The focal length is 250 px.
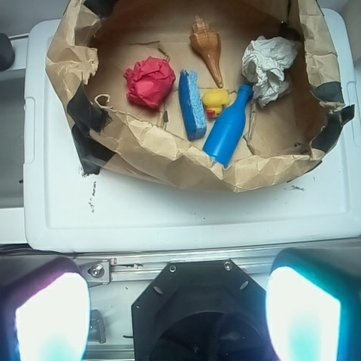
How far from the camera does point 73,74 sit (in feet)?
0.602

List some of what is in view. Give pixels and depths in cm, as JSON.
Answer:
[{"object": "red paper ball", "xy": [150, 81], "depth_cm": 25.3}, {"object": "sponge", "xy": [193, 104], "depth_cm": 27.1}, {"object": "duck", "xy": [214, 99], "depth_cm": 27.8}]

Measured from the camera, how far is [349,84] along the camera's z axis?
0.299 m

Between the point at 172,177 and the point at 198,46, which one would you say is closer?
the point at 172,177

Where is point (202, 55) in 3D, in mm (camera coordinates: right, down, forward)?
(26, -147, 290)

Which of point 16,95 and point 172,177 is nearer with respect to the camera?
point 172,177

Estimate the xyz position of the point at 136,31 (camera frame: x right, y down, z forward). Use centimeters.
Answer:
(-5.3, -18.1, 29.4)

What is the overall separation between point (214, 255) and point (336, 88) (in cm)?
19.9

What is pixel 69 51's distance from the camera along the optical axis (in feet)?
0.637

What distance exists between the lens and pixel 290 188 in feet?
0.946

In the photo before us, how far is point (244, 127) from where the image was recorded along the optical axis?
0.289 m

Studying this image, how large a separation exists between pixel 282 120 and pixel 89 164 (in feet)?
0.751

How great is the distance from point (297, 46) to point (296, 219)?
18.3 cm

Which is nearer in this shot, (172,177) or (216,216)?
(172,177)

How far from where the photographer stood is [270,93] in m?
0.257

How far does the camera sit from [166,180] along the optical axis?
197 mm

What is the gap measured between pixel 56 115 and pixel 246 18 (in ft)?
0.843

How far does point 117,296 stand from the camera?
0.274 m
